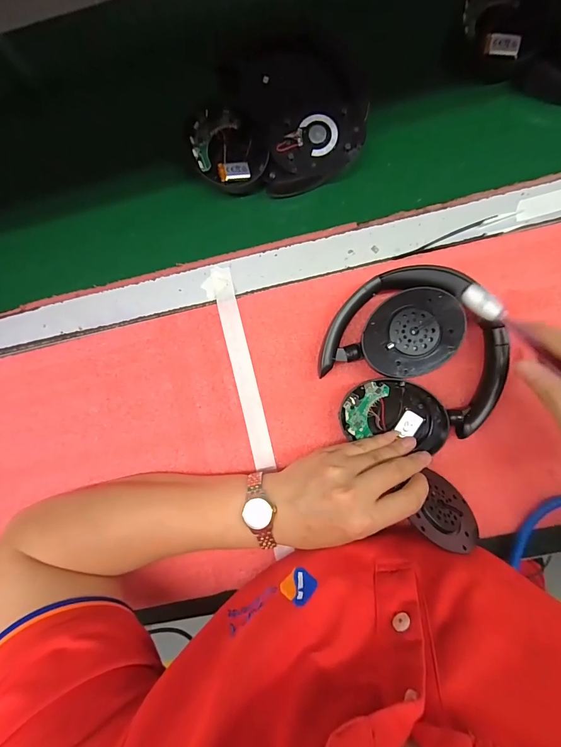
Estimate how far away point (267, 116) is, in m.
0.319
